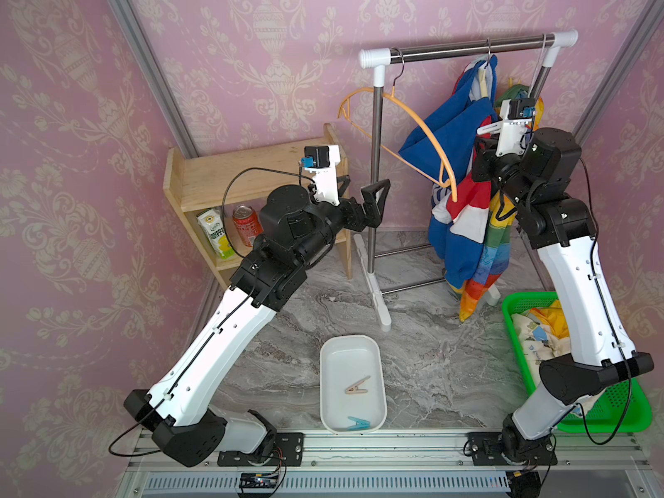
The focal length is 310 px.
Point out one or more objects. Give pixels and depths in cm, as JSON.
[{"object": "blue clothespin", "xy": [359, 424], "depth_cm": 78.8}, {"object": "white clothespin", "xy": [331, 386], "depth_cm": 85.2}, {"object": "pink clothespin", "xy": [353, 389], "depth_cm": 83.8}, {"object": "white plastic tray", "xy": [353, 382], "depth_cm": 85.2}]
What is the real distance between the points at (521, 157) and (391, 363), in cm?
62.4
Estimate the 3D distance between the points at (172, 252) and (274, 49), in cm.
63.6
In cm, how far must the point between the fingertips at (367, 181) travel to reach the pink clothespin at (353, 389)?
56.7
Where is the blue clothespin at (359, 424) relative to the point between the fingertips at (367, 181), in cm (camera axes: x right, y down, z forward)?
-1.5, 56.8, 21.9
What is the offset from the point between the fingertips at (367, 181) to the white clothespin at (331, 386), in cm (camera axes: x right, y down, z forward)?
-9.2, 49.7, 28.2
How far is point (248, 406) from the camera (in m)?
0.828
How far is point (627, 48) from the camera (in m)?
0.751
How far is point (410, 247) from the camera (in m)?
1.167
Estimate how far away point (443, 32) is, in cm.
75.1
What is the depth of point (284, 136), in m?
0.965
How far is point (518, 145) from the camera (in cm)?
52.9
